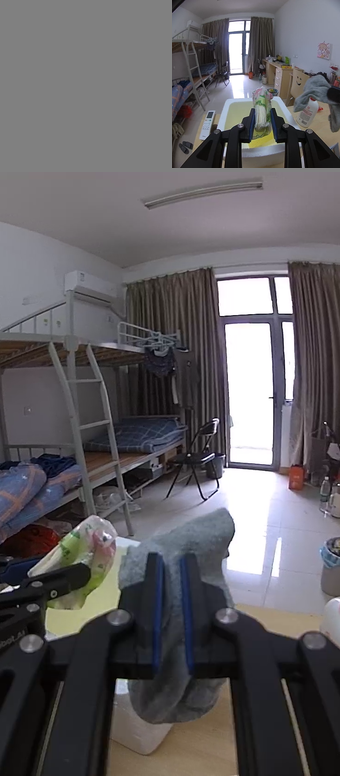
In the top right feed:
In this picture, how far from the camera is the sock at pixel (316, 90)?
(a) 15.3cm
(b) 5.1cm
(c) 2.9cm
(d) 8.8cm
d
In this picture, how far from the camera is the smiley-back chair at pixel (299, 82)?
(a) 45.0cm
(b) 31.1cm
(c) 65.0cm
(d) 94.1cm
d
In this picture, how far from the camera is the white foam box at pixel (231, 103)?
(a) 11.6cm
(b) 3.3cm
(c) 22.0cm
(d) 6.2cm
c
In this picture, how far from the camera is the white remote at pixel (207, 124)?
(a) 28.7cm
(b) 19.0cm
a
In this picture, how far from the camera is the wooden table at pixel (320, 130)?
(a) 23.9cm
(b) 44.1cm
a
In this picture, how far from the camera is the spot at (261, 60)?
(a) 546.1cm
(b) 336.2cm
b
